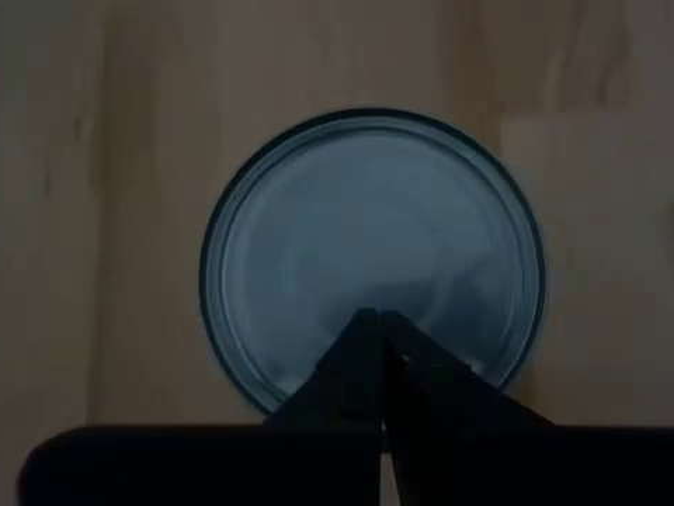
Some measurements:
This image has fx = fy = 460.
> The spot at pixel [294, 412] and the spot at pixel [635, 96]: which of them is farther from the lens?
The spot at pixel [635, 96]
> Please tell me the depth of the spot at pixel [506, 415] as seen from the camera. Measure in centimeters.
6.0 centimetres
> Quick one: depth of the spot at pixel [539, 248], in centimeters?
12.6 centimetres
> Estimate the camera's range to the spot at pixel [628, 264]. Measure in centimeters.
13.0 centimetres
